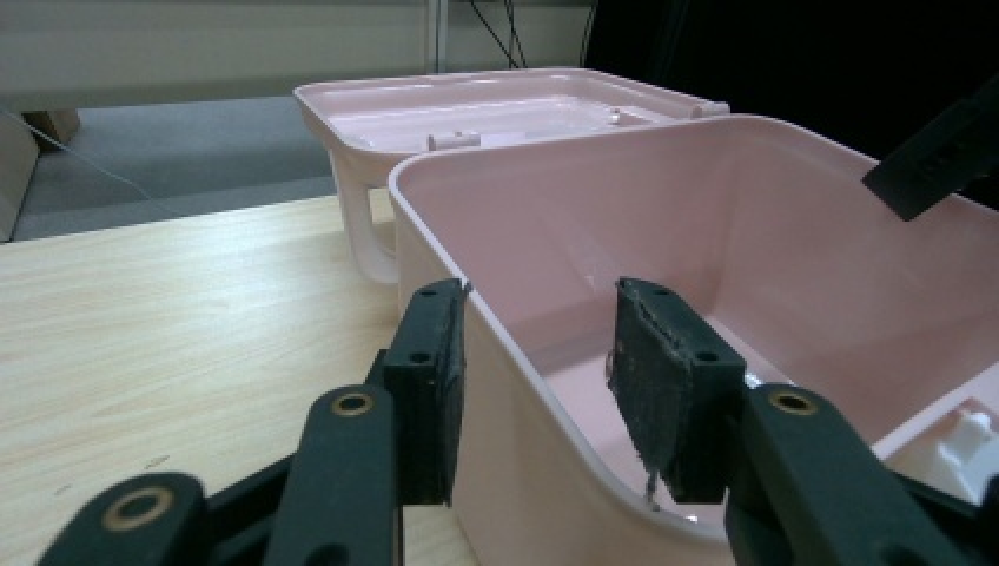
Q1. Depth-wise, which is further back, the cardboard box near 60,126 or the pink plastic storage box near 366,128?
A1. The cardboard box

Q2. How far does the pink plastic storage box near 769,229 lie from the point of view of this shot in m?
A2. 0.27 meters

